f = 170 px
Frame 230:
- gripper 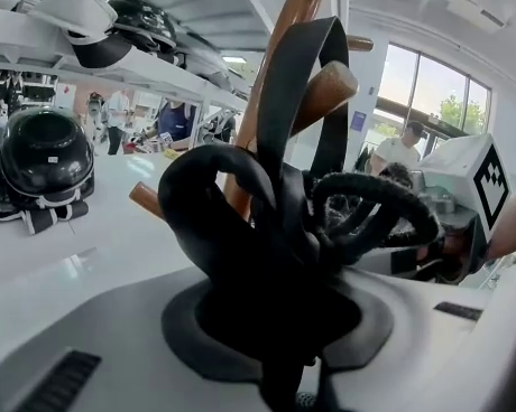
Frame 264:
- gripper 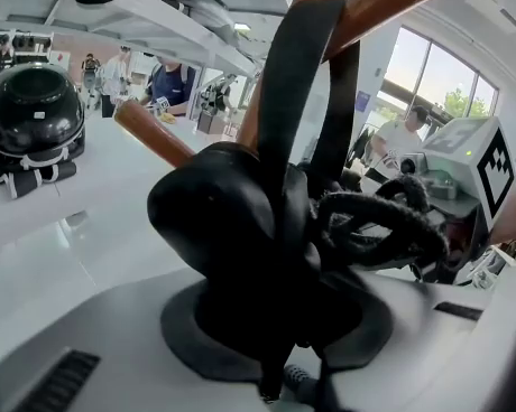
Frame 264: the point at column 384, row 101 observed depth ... 3.2 metres
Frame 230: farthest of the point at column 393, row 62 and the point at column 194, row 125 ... the point at column 393, row 62
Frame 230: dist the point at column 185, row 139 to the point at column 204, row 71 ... 1.0 metres
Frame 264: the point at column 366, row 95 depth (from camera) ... 3.3 metres
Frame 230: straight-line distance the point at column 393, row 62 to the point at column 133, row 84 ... 6.0 metres
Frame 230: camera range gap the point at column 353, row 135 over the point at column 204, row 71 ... 3.4 metres
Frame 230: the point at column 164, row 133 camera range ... 1.3 metres
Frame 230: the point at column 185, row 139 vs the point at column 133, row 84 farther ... the point at column 185, row 139
